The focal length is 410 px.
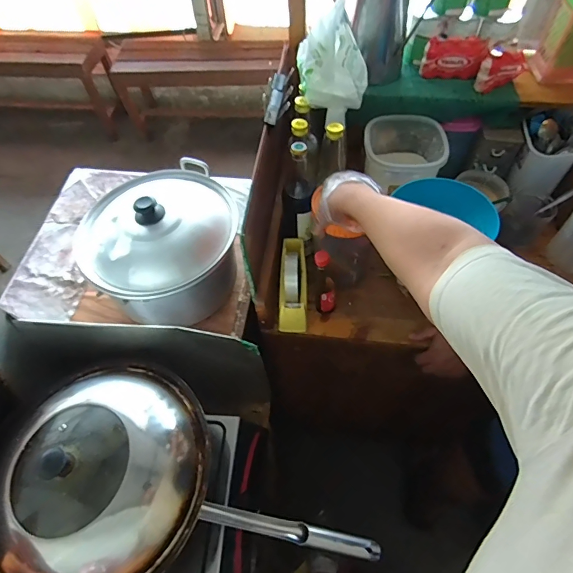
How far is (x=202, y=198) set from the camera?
0.858 m

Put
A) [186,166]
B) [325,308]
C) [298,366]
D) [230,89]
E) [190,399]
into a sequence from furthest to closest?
[230,89], [298,366], [186,166], [325,308], [190,399]

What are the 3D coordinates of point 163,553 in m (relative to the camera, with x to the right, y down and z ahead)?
(-0.153, 0.332, 0.506)

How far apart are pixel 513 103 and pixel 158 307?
0.880m

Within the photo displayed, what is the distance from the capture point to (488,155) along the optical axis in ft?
2.980

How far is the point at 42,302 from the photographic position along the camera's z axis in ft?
3.137

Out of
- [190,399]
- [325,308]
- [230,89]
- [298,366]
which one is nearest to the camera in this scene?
[190,399]

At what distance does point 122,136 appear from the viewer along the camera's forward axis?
8.253 feet

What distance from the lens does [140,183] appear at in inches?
34.44

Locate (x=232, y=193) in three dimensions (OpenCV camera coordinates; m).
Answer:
(-0.144, -0.250, 1.098)

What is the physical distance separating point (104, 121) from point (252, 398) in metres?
2.234

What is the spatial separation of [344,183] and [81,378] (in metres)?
0.517

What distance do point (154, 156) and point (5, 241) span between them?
0.943m

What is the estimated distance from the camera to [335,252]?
2.574 feet

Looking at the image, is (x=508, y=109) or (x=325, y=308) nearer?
(x=325, y=308)

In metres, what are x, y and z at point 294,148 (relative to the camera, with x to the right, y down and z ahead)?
(0.015, -0.235, 0.692)

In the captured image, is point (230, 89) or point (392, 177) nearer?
point (392, 177)

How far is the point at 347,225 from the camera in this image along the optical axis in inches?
25.75

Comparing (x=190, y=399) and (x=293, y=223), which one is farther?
(x=293, y=223)

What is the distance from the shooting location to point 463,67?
863mm

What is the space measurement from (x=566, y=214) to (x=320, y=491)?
97.4 centimetres

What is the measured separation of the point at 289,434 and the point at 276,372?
0.192 m

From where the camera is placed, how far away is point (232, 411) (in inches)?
33.36
